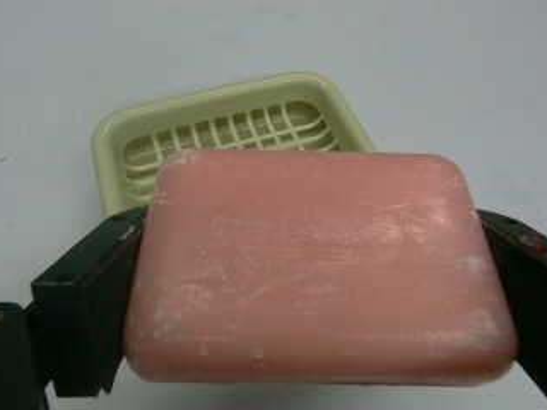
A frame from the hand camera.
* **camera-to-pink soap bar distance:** 70 millimetres.
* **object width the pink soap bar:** 48 millimetres.
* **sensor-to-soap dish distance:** 198 millimetres.
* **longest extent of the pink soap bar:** 71 millimetres.
